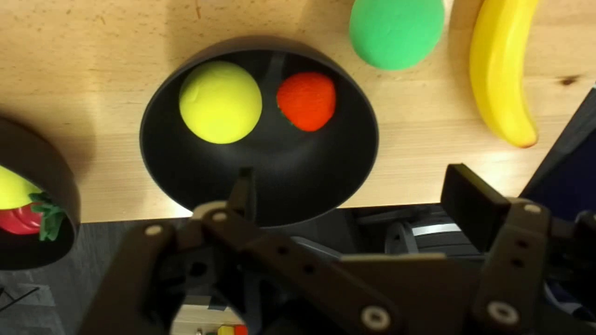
What's the grasp width for the red strawberry-like fruit @ (306,100) in inches? Just the number.
Answer: 1.8
Is the yellow round fruit @ (220,103) farther from the camera than the round black bowl, or is it the other way around?
Answer: round black bowl
